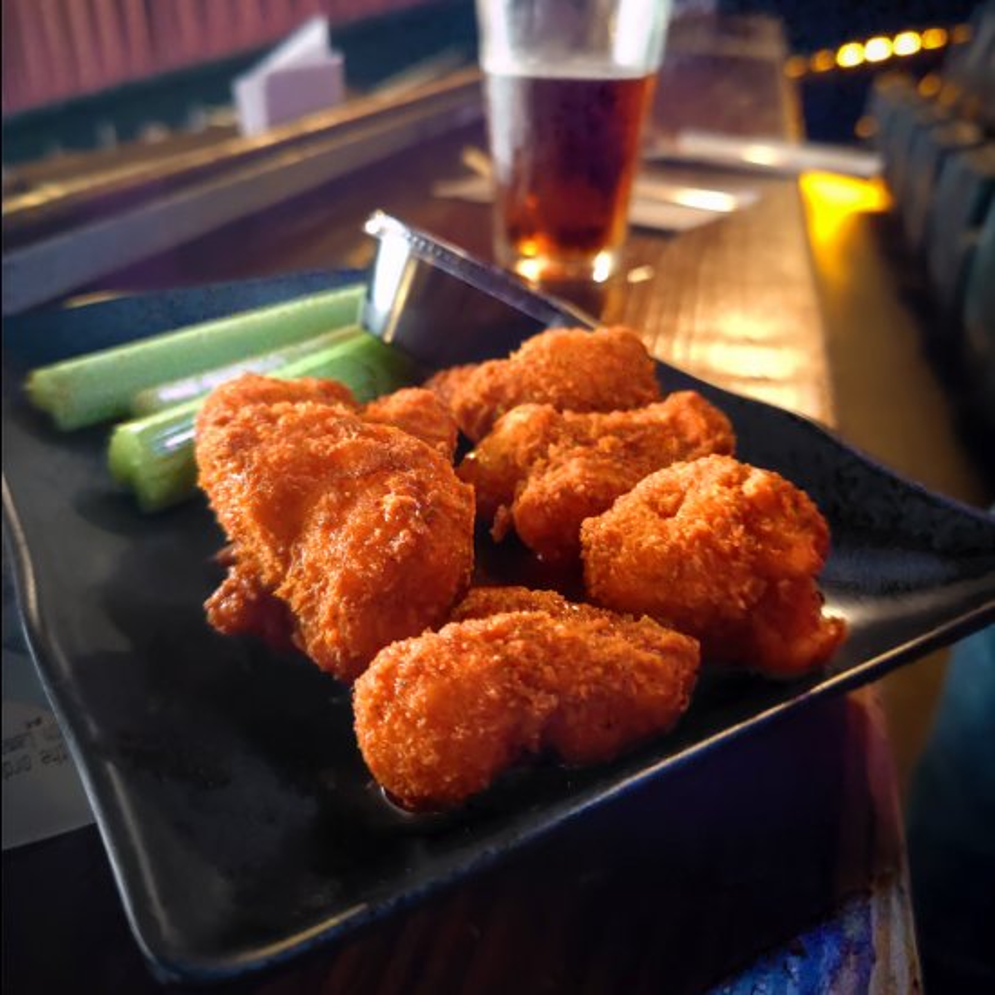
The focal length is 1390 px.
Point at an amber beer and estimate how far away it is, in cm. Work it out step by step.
Position in the image: (563, 169)
Opposite edges: (554, 277), (576, 73)
Size in the image = sqrt((576 - 554)**2 + (277 - 73)**2) = 205 px
True size ~ 9.0 cm
Depth = focal length * true size / size in the image = 1390 * 9.0 / 205 = 61.0 cm
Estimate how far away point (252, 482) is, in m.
0.400
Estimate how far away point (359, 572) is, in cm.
37.9
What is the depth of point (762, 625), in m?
0.384
